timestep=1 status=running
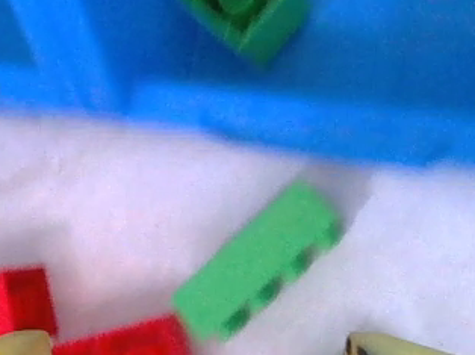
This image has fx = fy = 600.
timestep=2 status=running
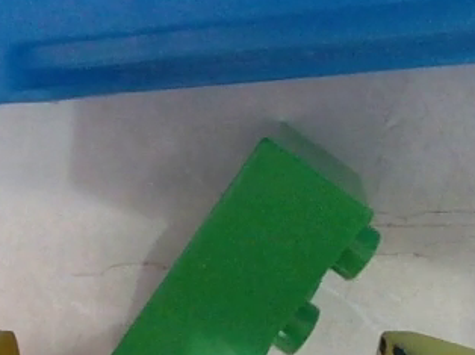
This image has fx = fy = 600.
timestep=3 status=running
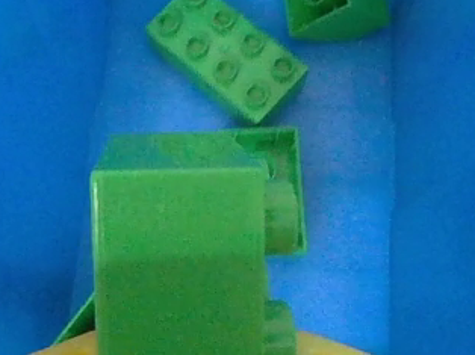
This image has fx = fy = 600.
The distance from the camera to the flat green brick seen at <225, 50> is 24.2 cm.
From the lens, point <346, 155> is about 25.0 cm away.
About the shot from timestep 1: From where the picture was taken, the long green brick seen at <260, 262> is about 20.8 cm away.
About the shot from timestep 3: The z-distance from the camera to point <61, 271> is 22.3 cm.
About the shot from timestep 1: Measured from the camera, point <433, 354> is 8.5 cm away.
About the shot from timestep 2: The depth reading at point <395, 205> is 11.7 cm.
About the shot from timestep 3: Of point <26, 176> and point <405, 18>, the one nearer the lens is point <26, 176>.
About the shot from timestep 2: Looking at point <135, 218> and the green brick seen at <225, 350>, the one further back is point <135, 218>.
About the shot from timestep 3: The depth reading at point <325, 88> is 25.6 cm.
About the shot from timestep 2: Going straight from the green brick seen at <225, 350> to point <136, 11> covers 5.5 cm.
